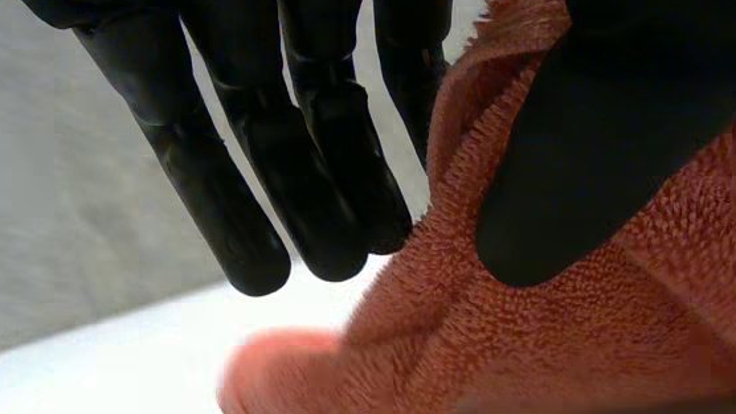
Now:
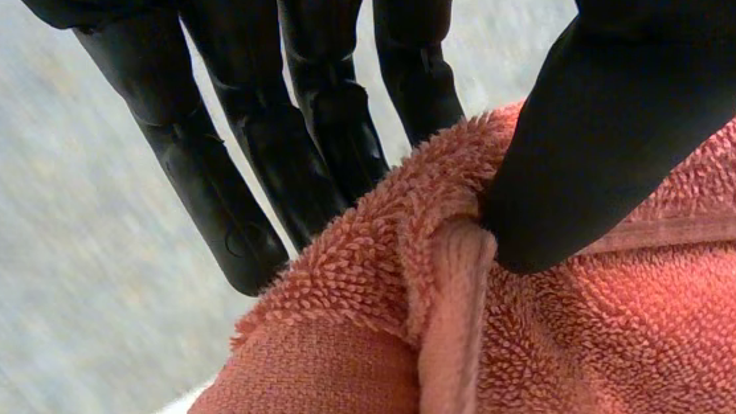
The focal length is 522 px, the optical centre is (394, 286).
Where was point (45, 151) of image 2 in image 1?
out of view
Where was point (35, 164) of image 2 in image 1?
out of view
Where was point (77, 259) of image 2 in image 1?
out of view
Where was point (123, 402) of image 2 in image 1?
out of view
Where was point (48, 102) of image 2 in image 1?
out of view
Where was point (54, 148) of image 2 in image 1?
out of view
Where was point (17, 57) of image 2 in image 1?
out of view
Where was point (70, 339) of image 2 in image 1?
out of view
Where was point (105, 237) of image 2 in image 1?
out of view
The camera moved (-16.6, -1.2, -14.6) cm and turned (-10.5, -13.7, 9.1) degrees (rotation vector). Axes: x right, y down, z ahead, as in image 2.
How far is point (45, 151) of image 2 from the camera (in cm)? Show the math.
Same point in image 1: out of view, so can't triangulate
Depth ≈ 56.6 cm
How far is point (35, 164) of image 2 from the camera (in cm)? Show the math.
Same point in image 1: out of view, so can't triangulate
Depth ≈ 56.5 cm
